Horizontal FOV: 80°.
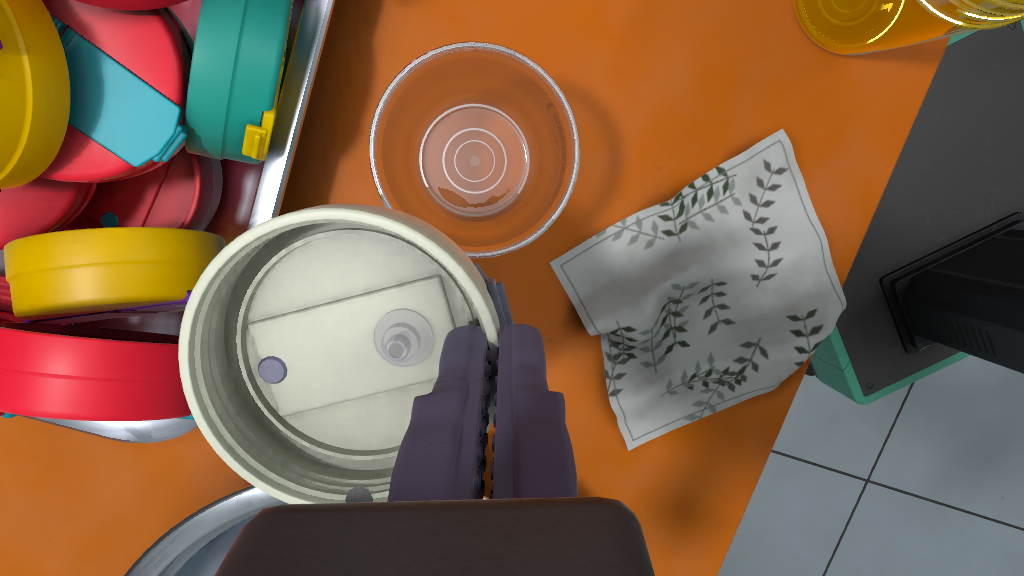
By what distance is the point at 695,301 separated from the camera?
343 millimetres

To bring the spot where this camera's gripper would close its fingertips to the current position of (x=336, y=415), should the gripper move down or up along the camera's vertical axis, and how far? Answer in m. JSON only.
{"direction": "down", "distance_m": 0.020}

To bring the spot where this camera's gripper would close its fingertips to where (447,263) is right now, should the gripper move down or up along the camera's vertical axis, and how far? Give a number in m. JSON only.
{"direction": "up", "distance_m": 0.024}

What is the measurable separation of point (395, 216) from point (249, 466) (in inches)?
3.13

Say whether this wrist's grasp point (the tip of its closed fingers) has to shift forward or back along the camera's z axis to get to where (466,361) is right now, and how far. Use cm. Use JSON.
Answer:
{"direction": "back", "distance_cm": 2.4}

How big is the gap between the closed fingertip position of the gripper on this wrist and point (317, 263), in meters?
0.056

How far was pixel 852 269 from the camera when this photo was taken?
0.850 metres

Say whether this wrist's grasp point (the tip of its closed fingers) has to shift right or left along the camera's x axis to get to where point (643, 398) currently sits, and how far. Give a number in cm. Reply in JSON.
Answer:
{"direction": "right", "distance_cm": 7.8}

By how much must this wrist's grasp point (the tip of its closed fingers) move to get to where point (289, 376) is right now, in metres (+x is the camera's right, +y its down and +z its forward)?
(-0.060, 0.008, 0.011)

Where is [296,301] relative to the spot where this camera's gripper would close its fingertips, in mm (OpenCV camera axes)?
(-57, -14, 8)

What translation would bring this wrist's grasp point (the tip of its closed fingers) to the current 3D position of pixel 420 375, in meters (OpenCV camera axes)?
(-0.022, 0.008, 0.011)

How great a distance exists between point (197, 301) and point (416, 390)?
64mm

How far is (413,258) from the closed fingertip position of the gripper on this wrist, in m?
0.035

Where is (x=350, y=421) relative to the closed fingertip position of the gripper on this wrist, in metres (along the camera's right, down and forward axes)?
(-0.044, 0.022, 0.016)

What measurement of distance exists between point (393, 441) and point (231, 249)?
73mm

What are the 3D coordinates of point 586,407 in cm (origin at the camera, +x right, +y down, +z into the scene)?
(4.3, 6.9, 35.4)

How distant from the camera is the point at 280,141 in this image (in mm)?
274

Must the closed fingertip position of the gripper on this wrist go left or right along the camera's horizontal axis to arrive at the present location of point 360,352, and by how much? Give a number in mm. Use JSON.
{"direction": "left", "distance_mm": 39}

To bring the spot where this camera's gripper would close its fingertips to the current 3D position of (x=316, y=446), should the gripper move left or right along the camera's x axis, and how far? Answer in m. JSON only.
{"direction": "left", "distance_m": 0.054}

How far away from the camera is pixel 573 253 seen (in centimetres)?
33.6
